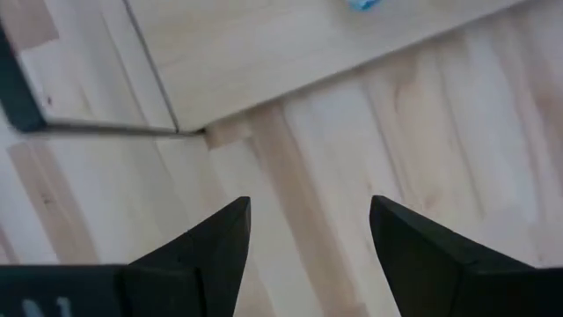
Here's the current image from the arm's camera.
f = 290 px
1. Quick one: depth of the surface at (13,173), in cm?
26.7 cm
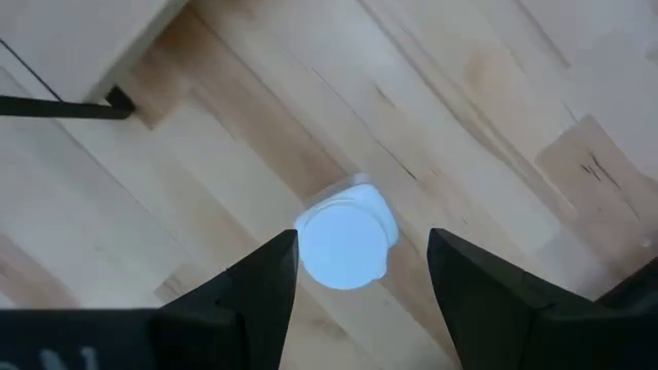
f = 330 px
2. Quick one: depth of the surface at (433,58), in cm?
20.9 cm
